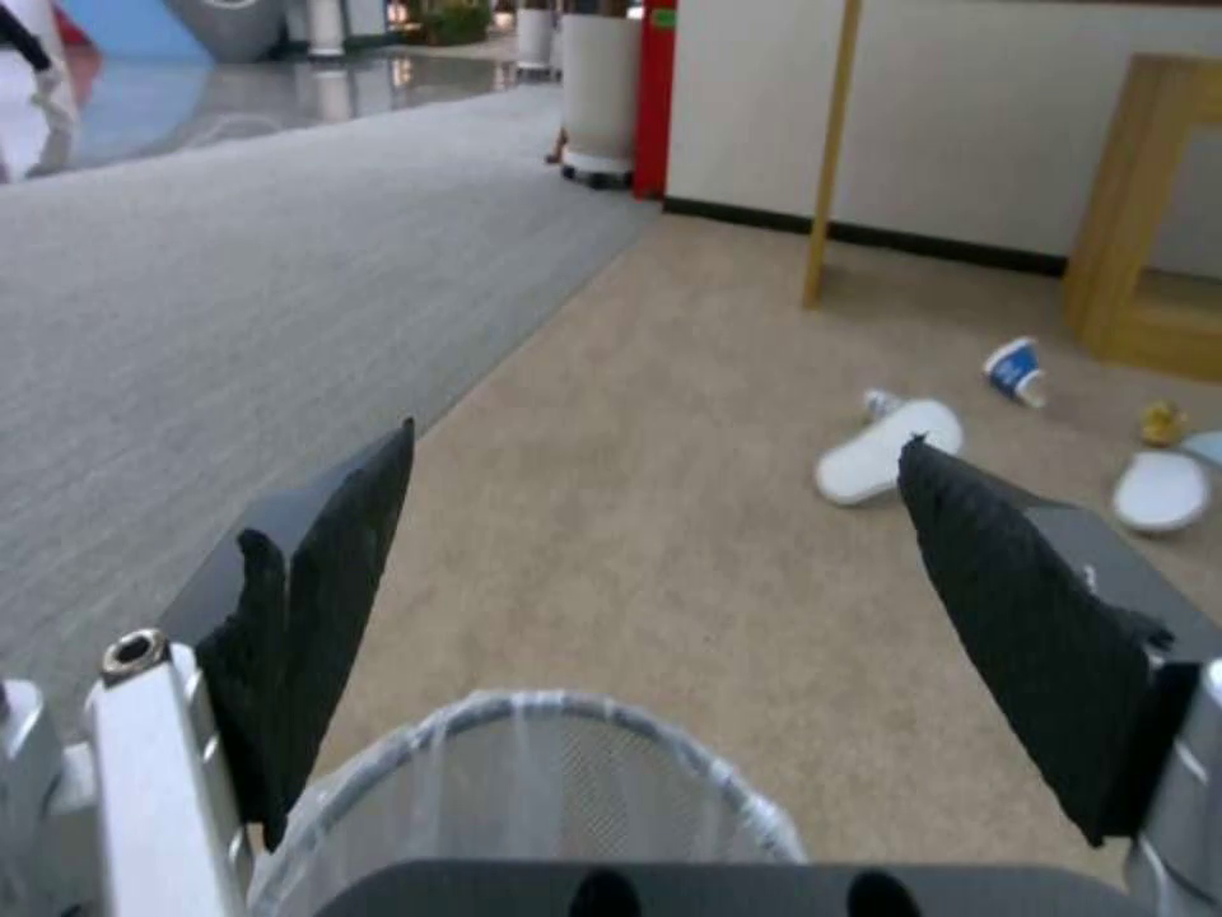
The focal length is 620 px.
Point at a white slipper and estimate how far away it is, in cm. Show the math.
Position in the image: (859, 469)
Edges: (819, 489), (954, 415)
Apparent size = sqrt((954 - 819)^2 + (489 - 415)^2) = 154 px
True size ≈ 24.0 cm
Distance = focal length * true size / apparent size = 620 * 24.0 / 154 = 96.6 cm
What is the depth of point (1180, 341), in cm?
130.1
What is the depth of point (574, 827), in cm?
33.0
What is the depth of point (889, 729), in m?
0.633
